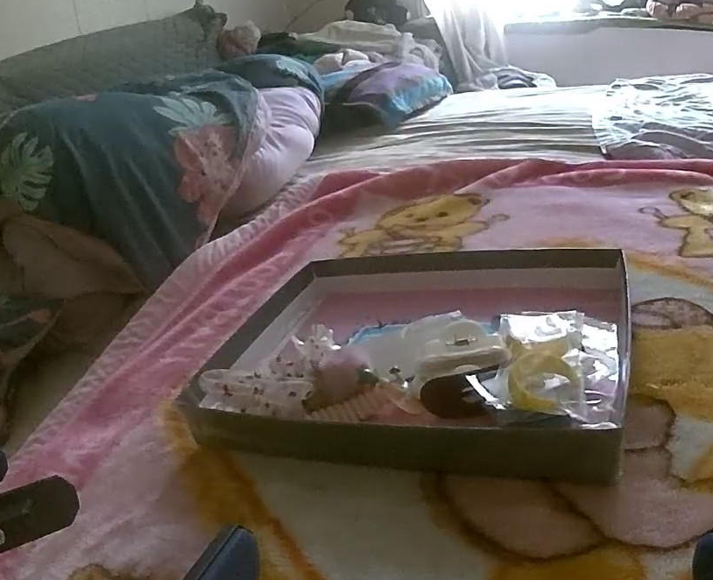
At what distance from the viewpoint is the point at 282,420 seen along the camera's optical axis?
32.0 cm

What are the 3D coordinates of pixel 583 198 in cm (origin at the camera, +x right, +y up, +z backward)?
(27.3, 12.0, -61.6)

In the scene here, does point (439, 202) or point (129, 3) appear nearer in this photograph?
point (439, 202)

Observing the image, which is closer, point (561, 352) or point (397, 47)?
point (561, 352)

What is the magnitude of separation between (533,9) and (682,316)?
284.1cm

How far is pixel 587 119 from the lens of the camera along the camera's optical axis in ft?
3.482

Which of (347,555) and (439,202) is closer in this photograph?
(347,555)

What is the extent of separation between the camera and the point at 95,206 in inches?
23.23

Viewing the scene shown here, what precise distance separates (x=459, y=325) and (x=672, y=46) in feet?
8.997

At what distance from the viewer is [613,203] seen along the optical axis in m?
0.584

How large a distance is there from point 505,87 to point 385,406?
90.88 inches

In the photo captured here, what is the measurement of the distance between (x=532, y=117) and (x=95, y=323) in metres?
1.010

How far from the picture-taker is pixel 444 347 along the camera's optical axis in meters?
0.347

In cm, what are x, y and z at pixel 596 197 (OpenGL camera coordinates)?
(28.9, 12.3, -61.3)

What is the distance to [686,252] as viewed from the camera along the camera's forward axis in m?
0.446

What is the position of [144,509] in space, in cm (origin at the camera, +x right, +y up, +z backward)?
(-15.3, -14.1, -33.1)

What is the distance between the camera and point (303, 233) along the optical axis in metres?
0.739

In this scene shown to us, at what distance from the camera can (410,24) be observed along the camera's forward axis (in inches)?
98.28

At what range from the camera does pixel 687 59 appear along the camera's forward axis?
87.72 inches

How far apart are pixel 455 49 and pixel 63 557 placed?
2713mm

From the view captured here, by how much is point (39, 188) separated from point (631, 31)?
9.030 feet

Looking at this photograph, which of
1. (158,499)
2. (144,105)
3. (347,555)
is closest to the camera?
(347,555)

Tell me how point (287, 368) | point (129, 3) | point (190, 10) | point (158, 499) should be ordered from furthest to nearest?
point (190, 10), point (129, 3), point (287, 368), point (158, 499)
